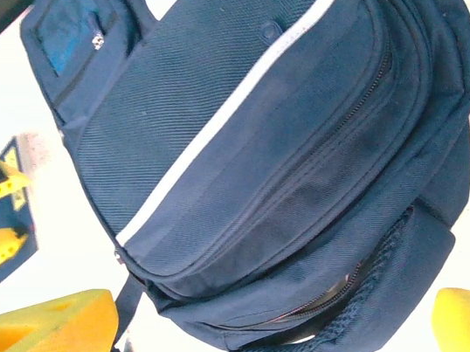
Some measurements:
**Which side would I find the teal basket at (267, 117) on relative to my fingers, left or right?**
not in view

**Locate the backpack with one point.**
(249, 141)

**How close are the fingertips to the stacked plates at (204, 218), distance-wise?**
stacked plates not found

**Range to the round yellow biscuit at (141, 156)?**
no round yellow biscuit in this image

